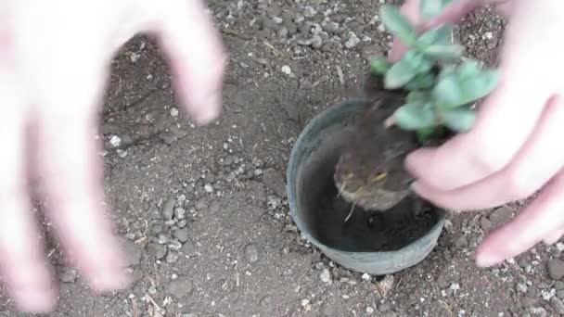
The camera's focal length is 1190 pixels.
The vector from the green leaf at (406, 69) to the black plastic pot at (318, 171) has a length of 199 mm.
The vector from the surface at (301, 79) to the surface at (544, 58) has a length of 248 mm.
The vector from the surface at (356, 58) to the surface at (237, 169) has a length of 104 mm.
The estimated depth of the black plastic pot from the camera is 709 mm.
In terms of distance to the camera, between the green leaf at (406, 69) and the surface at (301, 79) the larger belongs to the surface at (301, 79).
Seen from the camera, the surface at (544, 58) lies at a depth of 506 mm.
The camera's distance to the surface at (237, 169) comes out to 715 mm.
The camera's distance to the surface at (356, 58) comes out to 742 mm.
